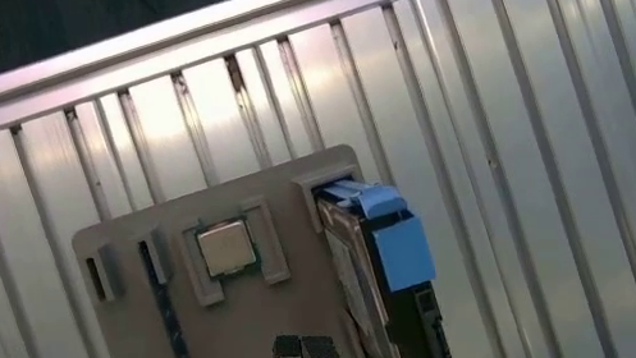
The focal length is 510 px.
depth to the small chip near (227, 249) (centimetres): 34.2
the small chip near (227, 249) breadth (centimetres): 3.3
